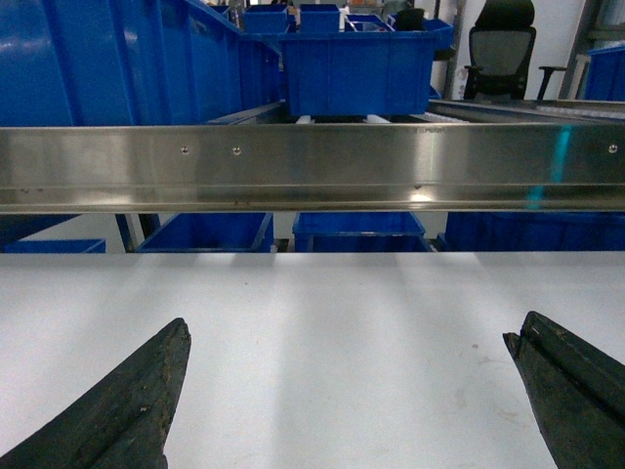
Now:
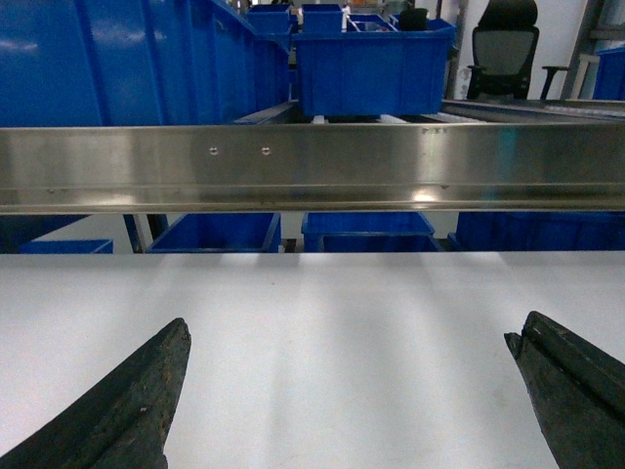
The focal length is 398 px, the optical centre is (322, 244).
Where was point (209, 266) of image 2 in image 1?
[185, 265]
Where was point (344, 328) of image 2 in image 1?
[312, 328]
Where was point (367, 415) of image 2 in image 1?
[326, 414]
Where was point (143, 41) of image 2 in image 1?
[112, 42]
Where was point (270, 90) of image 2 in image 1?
[256, 90]
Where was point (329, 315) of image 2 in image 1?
[299, 314]
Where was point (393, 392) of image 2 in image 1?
[354, 391]
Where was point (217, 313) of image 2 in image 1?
[188, 312]
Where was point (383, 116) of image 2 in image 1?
[369, 116]
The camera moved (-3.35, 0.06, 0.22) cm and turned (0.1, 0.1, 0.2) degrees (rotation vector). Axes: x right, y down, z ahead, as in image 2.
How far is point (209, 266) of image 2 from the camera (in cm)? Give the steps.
Same point in image 1: (185, 265)
Lens distortion: small
With the camera's turn undone = (185, 265) rotated by (-0.1, -0.1, -0.2) degrees = (184, 266)
Disparity in x = 184 - 209 = -25 px
Pixels from centre = 184 - 322 = -138 px
Depth = (focal length * move right - pixels from centre * move ahead) / disparity = (398 * (-3.35) - (-138) * 0.22) / (-25) = (-1333.3 - (-30.36)) / (-25) = -1302.94 / (-25) = 52.1 cm
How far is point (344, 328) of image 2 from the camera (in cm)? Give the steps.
Same point in image 1: (312, 328)
Lens distortion: small
With the camera's turn undone = (312, 328) rotated by (-0.1, -0.1, -0.2) degrees = (312, 329)
Disparity in x = 312 - 344 = -32 px
Pixels from centre = 312 - 322 = -10 px
Depth = (focal length * move right - pixels from centre * move ahead) / disparity = (398 * (-3.35) - (-10) * 0.22) / (-32) = (-1333.3 - (-2.2)) / (-32) = -1331.1 / (-32) = 41.6 cm
